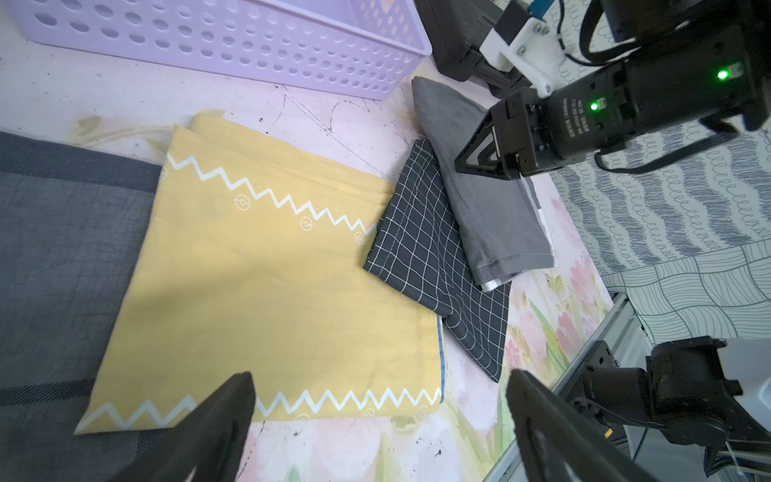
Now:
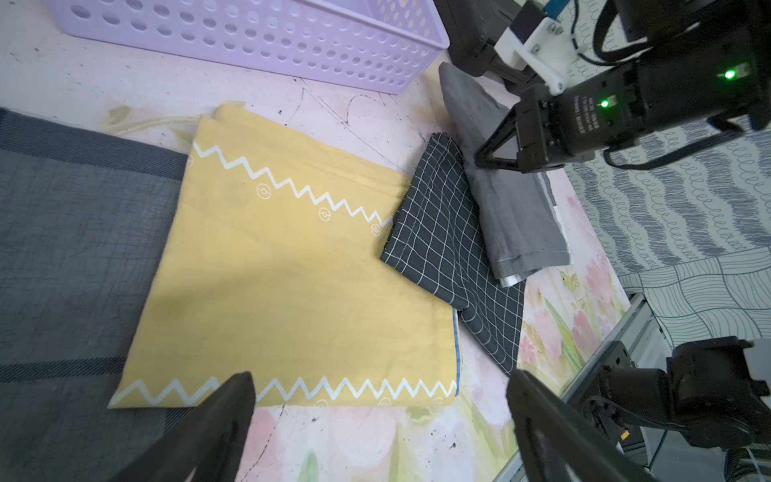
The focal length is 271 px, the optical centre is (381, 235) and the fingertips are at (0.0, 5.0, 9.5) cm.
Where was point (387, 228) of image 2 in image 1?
[371, 236]
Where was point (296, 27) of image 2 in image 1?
[275, 34]
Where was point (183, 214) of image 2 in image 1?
[156, 229]
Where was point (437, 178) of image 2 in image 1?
[421, 184]
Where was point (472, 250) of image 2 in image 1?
[457, 256]
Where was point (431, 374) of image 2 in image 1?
[416, 383]
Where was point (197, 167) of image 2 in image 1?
[171, 179]
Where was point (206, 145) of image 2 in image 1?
[180, 156]
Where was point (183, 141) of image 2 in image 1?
[158, 152]
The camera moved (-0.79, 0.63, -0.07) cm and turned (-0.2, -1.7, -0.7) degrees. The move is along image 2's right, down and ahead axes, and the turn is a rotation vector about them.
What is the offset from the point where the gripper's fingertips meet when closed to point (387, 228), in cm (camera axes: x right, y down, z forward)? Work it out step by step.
In image 1: (371, 236)
Lens distortion: small
Corrected for the turn = (371, 236) rotated by (0.2, 1.7, 0.7) degrees = (379, 235)
Disparity in x = 379 - 387 = -8 px, too small to triangulate
Depth by eye ≈ 26.2 cm
Right of the camera = (x - centre x) * depth / focal length = (387 - 381) * 26.2 / 271 = 0.6 cm
Down from the camera = (y - centre y) * depth / focal length = (228 - 235) * 26.2 / 271 = -0.7 cm
From the fingertips = (right, down, depth) - fingertips = (0.6, -0.7, 26.2) - (0.0, 5.0, 9.5) = (0.6, -5.7, 16.7) cm
Would closing now pinch that exact spot? no
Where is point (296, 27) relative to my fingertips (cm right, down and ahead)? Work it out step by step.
In image 1: (275, 34)
Lens distortion: small
Corrected for the turn = (275, 34) rotated by (0.2, 1.7, 0.7) degrees = (286, 34)
Disparity in x = 286 - 296 = -10 px
Pixels from centre = 286 - 381 = -95 px
Depth = (focal length * move right - pixels from centre * move ahead) / disparity = (271 * (-0.79) - (-95) * (-0.07)) / (-10) = (-214.09 - 6.65) / (-10) = -220.74 / (-10) = 22.1 cm
Right of the camera ≈ -6.9 cm
Down from the camera ≈ -15.9 cm
From the fingertips = (right, down, depth) - fingertips = (-6.9, -15.9, 22.1) - (0.0, 5.0, 9.5) = (-6.9, -20.9, 12.6) cm
Would closing now pinch that exact spot? no
